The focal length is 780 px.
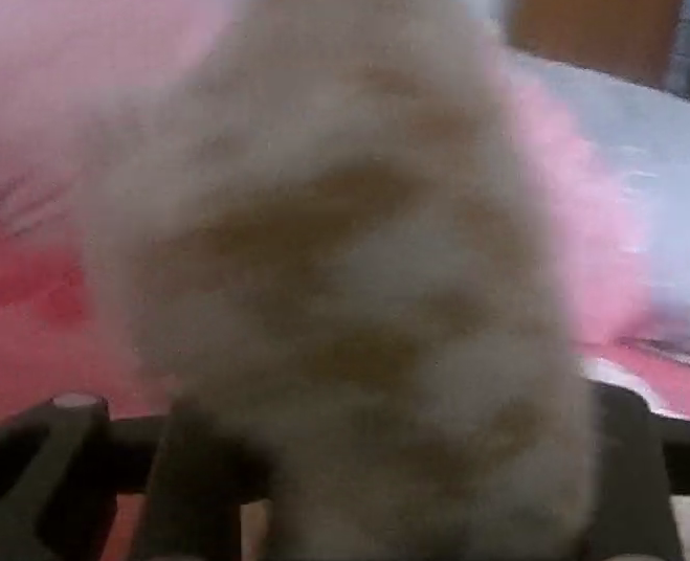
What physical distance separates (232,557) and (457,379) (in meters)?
0.03

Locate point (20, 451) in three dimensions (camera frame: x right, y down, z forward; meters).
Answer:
(-0.039, 0.022, 0.088)

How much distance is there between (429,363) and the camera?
0.244ft

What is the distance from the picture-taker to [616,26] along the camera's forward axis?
8.679ft

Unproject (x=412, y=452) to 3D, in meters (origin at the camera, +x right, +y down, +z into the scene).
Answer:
(0.006, 0.017, 0.075)

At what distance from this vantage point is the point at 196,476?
0.268ft

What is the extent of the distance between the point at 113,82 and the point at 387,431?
52.9 centimetres

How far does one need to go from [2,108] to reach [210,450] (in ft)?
1.70

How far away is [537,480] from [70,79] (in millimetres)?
538

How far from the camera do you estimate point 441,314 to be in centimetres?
7.4

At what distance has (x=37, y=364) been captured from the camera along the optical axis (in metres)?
0.42

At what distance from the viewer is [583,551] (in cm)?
6.7

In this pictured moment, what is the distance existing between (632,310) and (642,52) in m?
2.37

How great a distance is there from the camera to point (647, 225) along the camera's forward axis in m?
0.67

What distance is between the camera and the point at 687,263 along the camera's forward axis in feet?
2.27

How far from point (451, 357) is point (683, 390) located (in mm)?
702

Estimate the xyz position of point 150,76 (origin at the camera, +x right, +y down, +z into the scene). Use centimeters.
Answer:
(-14.8, -14.9, 56.2)

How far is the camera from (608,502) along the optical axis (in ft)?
0.24
